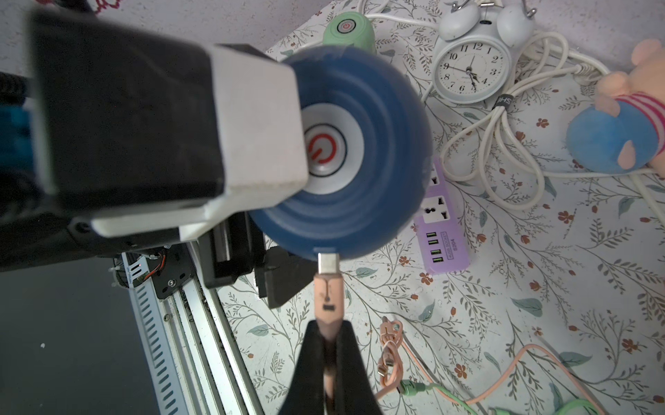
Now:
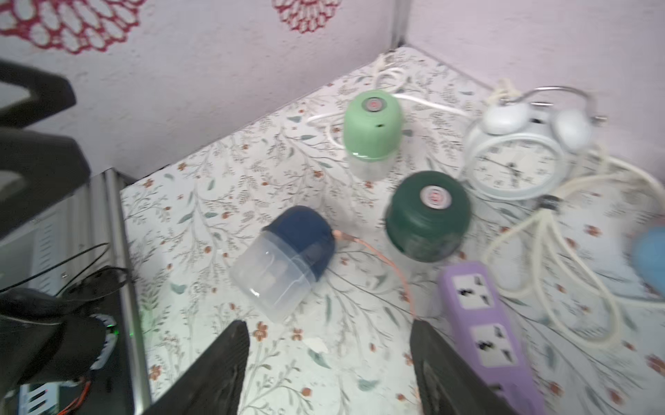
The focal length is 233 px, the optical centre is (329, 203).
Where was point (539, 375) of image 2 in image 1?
[471, 230]
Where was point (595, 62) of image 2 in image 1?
out of view
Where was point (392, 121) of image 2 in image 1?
[362, 40]
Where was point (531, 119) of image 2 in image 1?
[481, 21]
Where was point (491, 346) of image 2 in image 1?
[434, 210]
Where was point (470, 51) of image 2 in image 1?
out of view
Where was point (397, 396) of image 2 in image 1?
hidden
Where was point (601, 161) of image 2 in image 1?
[561, 56]
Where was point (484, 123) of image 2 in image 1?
[440, 31]
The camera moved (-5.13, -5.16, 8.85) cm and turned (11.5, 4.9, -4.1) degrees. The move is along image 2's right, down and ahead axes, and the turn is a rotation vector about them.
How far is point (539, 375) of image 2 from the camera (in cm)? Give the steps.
Match in image 1: (471, 230)
Lens distortion: small, but non-square pixels can throw off triangulation
Depth by eye ≈ 24.3 cm
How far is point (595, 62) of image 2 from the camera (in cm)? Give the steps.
Match in image 1: out of view, so can't triangulate
Depth by eye ≈ 36.2 cm
